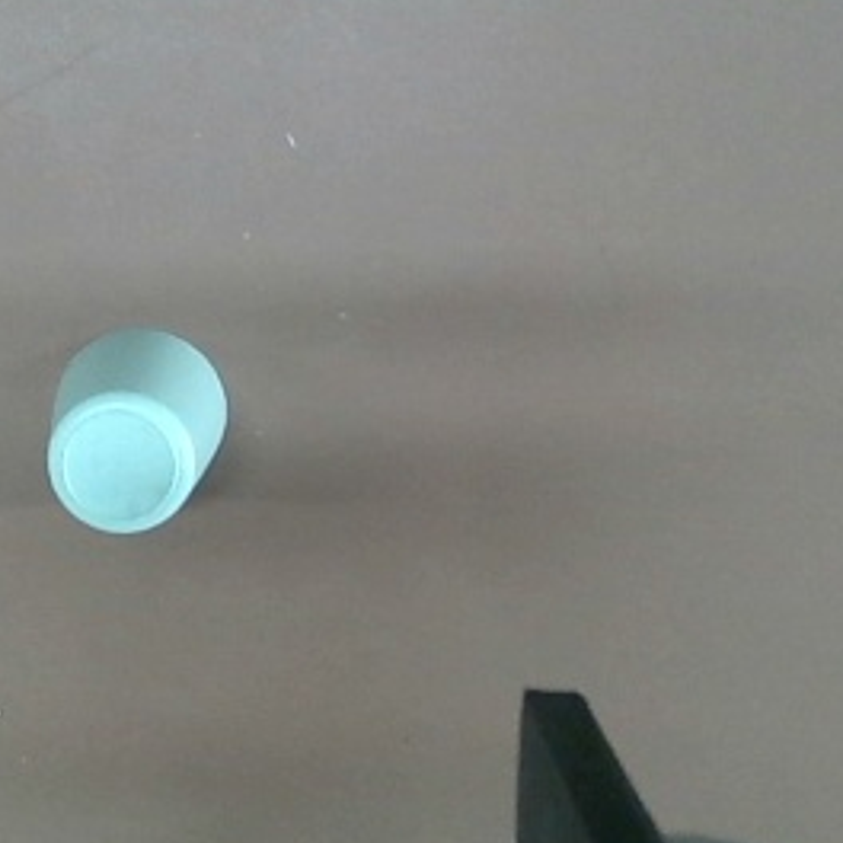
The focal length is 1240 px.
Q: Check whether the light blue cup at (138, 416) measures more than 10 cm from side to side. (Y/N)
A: N
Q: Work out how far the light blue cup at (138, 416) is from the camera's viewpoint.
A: about 46.2 cm
